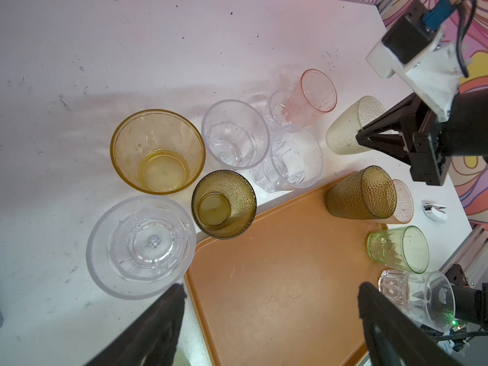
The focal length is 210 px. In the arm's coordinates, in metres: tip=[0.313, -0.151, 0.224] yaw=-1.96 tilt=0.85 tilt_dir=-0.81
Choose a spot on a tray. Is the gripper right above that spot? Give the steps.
Tray: pixel (273, 282)
Going straight down, the gripper lands at: (204, 264)
Gap right in the picture ≈ 0.103 m
Gap up in the picture ≈ -0.029 m
Picture right, in the arm's axes = (cos(yaw), sin(yaw)) = (cos(-1.96), sin(-1.96)) = (-0.379, -0.925)
Picture up, in the arm's axes = (-sin(yaw), cos(yaw)) = (0.925, -0.379)
Move = gap right × picture right + gap up × picture up = 0.103 × (-0.379, -0.925) + (-0.029) × (0.925, -0.379) = (-0.066, -0.084) m
Goal = tip + move = (0.313, -0.151) + (-0.066, -0.084) = (0.247, -0.235) m
Distance to move = √((-0.066)² + (-0.084)²) = 0.107 m
Lined up (within 0.02 m)? 0.107 ≥ 0.02, so no
